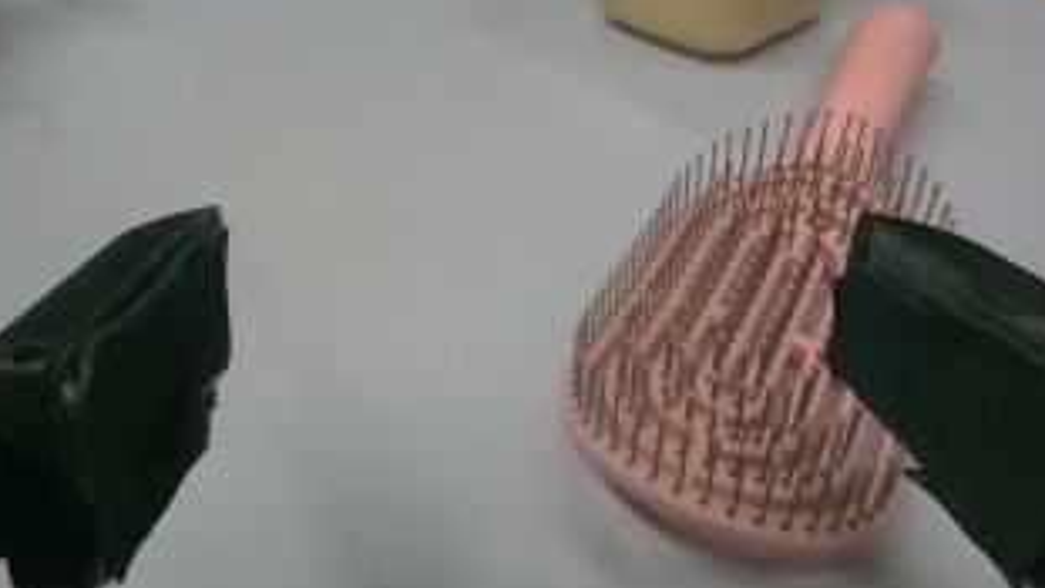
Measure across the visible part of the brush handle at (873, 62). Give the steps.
True size ≈ 2.4 cm
Edge pixels: (846, 51), (917, 80)
Size in pixels = √((917 - 846)² + (80 - 51)²) = 77 px
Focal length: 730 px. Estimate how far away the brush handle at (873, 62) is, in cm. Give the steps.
Depth = focal length · true size / size in pixels = 730 · 2.4 / 77 = 22.8 cm
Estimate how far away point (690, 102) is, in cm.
28.2
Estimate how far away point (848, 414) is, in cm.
15.8
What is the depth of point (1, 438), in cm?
6.1
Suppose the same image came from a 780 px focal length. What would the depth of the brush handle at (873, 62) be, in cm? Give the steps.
Depth = focal length · true size / size in pixels = 780 · 2.4 / 77 = 24.3 cm
